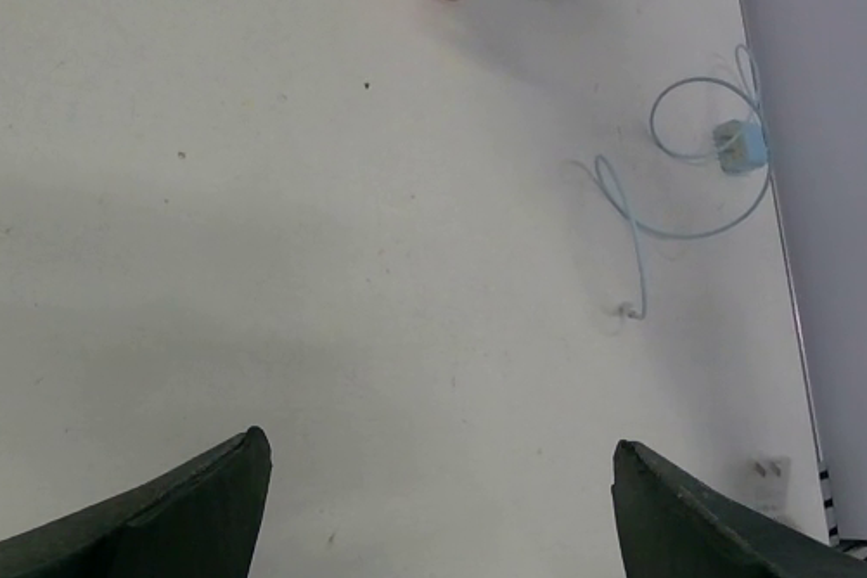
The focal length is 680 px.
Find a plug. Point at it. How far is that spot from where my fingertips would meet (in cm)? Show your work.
Where the fingertips would meet: pixel (439, 452), depth ~ 14.9 cm
Plug: pixel (736, 141), depth ~ 61.7 cm
Forward = object depth - fingertip depth = 61.7 - 14.9 = 46.8 cm
Right of the fingertips ~ 25.3 cm
Down from the fingertips ~ -22.9 cm
Straight-line distance = sqrt(forward**2 + right**2 + down**2) = sqrt(46.8**2 + 25.3**2 + (-22.9)**2) = 57.9 cm
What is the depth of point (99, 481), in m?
0.248
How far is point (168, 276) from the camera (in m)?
0.276
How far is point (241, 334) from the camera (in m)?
0.293
